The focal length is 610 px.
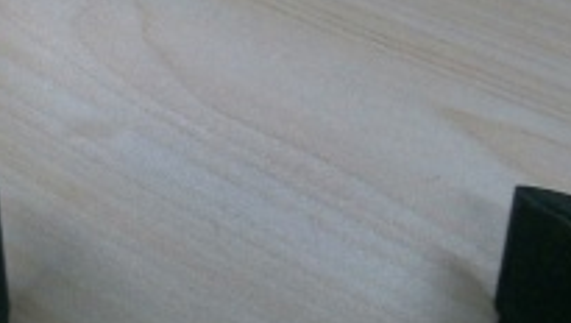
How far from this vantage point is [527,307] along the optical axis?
0.282 feet

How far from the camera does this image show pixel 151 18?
0.127 meters

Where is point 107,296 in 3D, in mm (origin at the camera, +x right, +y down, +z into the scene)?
(-30, 23, 98)

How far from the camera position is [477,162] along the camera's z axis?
11.9cm

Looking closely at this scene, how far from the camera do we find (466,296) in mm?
106

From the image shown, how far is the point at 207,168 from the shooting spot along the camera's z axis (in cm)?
11.1

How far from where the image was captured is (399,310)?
103 millimetres

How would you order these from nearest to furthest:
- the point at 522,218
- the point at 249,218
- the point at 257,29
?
the point at 522,218 < the point at 249,218 < the point at 257,29

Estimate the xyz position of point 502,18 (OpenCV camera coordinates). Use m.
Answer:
(0.046, -0.031, 0.138)

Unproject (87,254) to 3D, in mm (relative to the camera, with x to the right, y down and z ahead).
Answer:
(-34, 16, 101)

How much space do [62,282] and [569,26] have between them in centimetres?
11.6

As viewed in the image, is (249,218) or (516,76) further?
(516,76)

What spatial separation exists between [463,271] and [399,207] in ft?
0.050

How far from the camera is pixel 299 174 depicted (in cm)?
11.3

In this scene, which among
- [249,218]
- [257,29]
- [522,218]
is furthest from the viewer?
[257,29]

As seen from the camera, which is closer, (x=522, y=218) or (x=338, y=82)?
(x=522, y=218)

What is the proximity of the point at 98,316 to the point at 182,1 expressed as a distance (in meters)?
0.070

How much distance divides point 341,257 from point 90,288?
43mm

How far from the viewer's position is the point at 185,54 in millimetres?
123

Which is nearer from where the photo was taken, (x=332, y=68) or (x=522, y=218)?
(x=522, y=218)

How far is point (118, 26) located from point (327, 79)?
45mm

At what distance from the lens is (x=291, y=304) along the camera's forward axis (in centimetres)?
10.1

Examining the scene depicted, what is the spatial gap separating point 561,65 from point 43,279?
11.0cm
